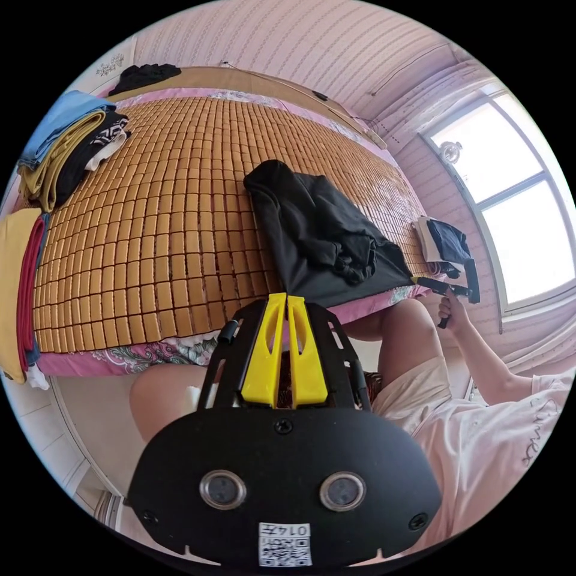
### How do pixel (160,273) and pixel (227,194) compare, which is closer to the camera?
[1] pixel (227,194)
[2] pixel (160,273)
[2]

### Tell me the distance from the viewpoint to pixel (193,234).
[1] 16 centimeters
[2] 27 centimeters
[2]

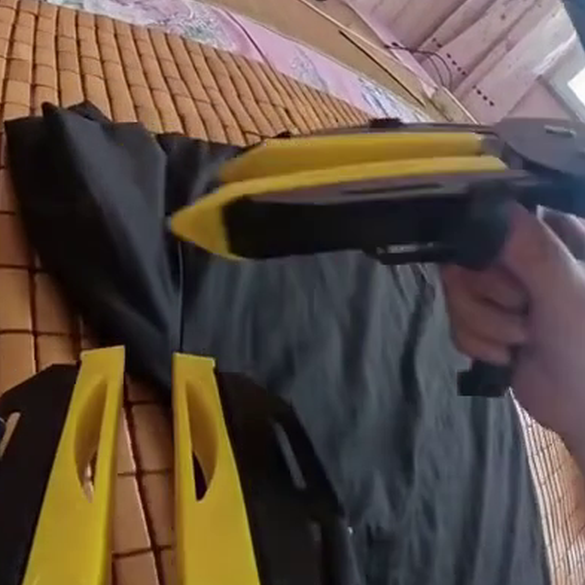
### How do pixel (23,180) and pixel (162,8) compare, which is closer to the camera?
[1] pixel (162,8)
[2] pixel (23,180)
[2]

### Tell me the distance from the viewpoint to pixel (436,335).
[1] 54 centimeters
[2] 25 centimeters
[1]

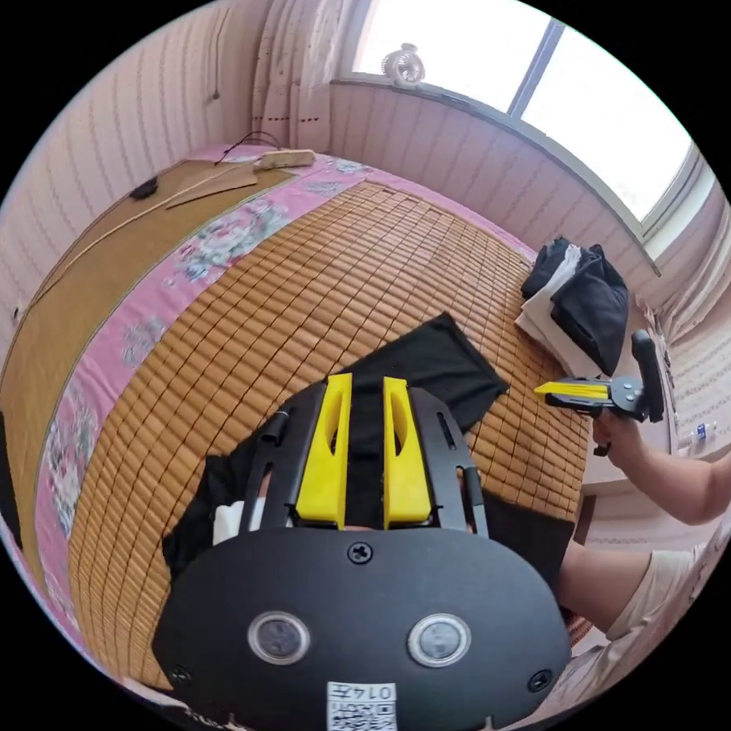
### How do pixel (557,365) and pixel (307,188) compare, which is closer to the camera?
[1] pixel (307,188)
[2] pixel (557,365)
[2]

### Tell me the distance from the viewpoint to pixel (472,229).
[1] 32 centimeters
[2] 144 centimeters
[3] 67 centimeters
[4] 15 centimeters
[3]

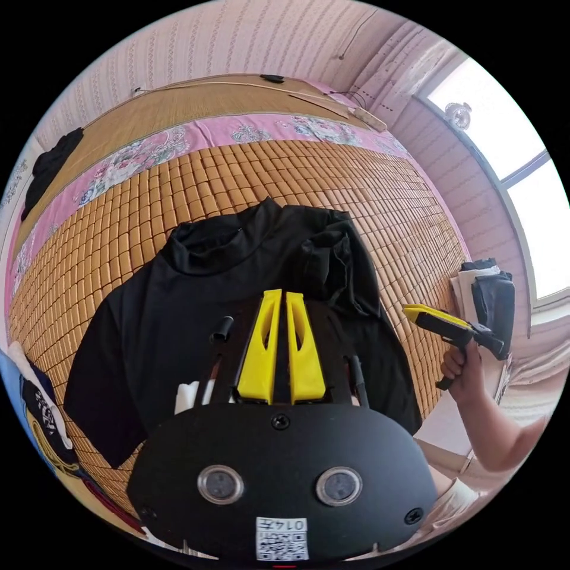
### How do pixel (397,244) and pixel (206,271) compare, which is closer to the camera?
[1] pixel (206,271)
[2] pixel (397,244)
[1]

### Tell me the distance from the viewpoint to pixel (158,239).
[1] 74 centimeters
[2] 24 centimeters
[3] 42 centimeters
[2]

